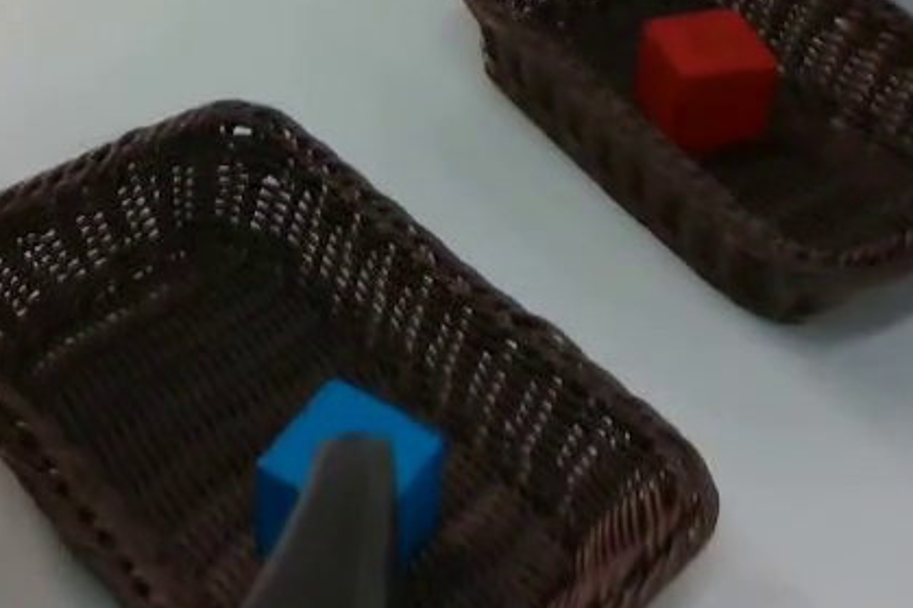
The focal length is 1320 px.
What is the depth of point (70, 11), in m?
0.764
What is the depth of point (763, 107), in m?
0.657
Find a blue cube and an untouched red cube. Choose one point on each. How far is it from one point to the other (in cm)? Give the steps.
Blue cube: pixel (341, 410), depth ≈ 47.4 cm
Untouched red cube: pixel (709, 73), depth ≈ 63.4 cm
Gap across the image ≈ 22.0 cm
Depth gap = 63.4 − 47.4 = 16.0 cm
Distance = √(gap across the image² + depth gap²) = √(22.0² + 16.0²) = 27.2 cm
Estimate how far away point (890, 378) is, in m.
0.584
